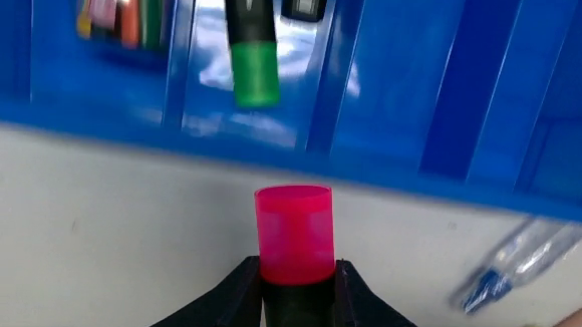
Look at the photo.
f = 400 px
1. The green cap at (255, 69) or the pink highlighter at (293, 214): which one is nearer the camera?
The pink highlighter, I think.
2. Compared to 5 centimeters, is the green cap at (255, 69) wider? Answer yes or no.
No.
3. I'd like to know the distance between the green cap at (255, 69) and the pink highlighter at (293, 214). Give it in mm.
Around 131 millimeters.
